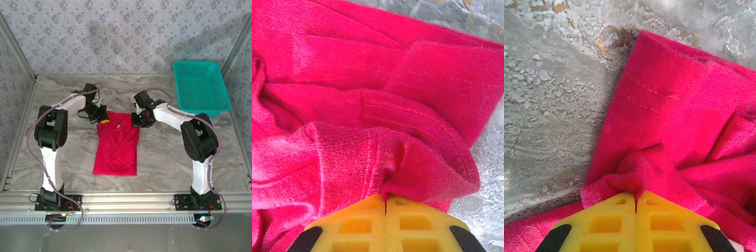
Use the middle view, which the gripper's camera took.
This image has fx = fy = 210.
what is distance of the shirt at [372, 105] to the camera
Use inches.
4.6 inches
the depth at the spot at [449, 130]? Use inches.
4.2 inches
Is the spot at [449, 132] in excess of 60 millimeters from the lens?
yep
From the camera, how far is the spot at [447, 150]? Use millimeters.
106 millimeters
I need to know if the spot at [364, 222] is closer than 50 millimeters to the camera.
nope
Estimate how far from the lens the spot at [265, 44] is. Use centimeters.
14.4 centimeters
